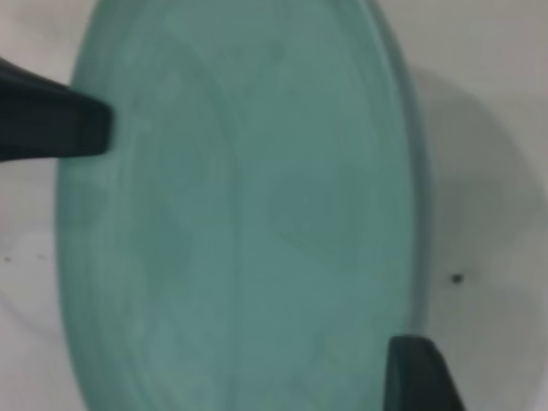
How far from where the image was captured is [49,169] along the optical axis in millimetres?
393

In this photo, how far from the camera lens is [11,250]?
395 mm

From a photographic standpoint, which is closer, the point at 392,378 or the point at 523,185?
the point at 392,378

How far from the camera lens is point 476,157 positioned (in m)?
0.264

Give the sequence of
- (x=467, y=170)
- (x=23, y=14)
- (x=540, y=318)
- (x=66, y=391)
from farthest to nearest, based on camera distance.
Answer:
(x=23, y=14), (x=66, y=391), (x=467, y=170), (x=540, y=318)

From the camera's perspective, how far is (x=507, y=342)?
24.1cm

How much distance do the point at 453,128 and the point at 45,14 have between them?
0.280m

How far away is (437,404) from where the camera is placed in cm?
9.9

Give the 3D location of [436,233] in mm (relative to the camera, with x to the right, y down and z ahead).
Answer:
(63, 11, 263)

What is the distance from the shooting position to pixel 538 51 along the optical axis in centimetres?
26.2

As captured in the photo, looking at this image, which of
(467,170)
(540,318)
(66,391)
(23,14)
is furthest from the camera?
(23,14)

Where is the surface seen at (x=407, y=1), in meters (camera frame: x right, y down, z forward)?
(0.058, -0.089, 0.297)

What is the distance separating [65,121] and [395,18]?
14.9 cm

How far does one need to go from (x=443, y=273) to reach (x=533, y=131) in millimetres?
62

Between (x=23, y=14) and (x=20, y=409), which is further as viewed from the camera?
(x=23, y=14)

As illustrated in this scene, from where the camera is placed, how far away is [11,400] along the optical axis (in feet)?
1.195

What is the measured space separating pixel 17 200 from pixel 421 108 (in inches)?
9.93

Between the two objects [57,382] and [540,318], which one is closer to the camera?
[540,318]

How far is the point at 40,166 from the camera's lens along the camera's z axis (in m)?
0.399

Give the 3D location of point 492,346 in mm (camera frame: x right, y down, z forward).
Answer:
(78, 51, 244)

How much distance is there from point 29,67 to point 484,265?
30.7 centimetres

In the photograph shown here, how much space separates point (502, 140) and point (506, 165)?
0.010 metres

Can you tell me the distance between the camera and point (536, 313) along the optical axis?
9.41 inches
